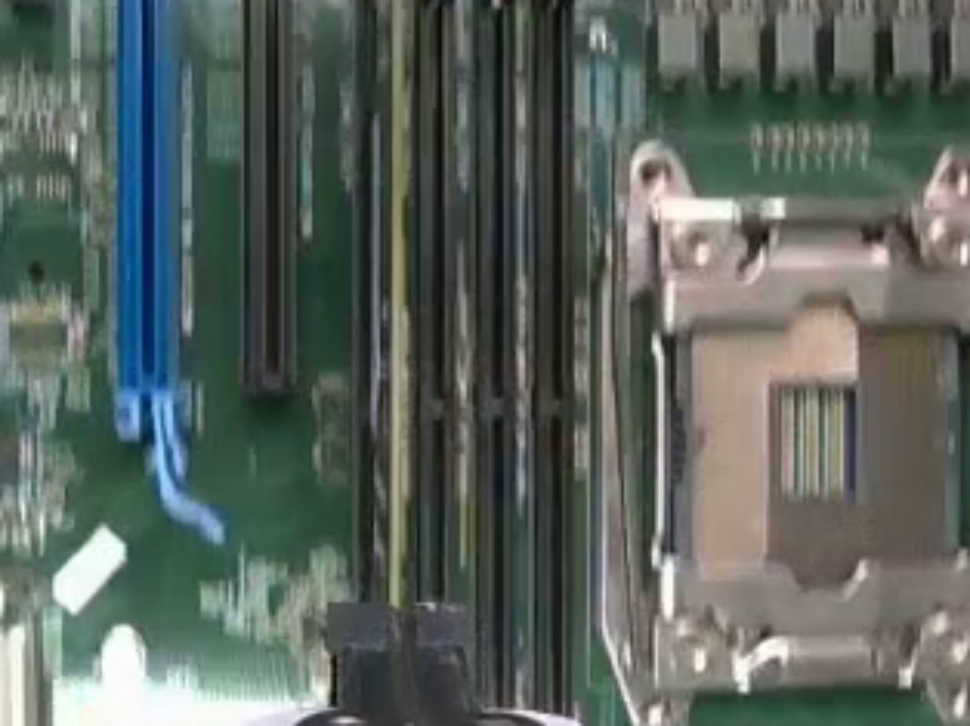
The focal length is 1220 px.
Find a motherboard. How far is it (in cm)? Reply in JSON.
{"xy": [440, 94], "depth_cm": 20.9}
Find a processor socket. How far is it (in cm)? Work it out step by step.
Position in the image: (829, 532)
Edge pixels: (810, 682), (815, 197)
Apparent size = √((815 − 810)² + (682 − 197)²) = 485 px
Physical size ≈ 8.4 cm
Distance = focal length × physical size ÷ apparent size = 1220 × 8.4 ÷ 485 = 21.1 cm
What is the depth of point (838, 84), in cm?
21.4
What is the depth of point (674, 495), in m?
0.211
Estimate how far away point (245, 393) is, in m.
0.209
